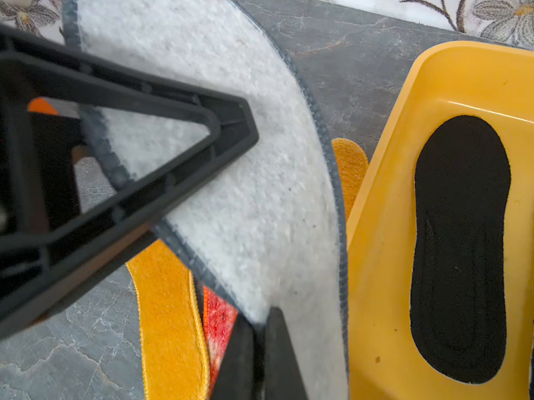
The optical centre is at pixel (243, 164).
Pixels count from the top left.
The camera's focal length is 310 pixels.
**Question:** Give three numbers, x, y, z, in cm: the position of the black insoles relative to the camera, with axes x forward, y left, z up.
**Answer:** (26.2, -17.5, -7.1)

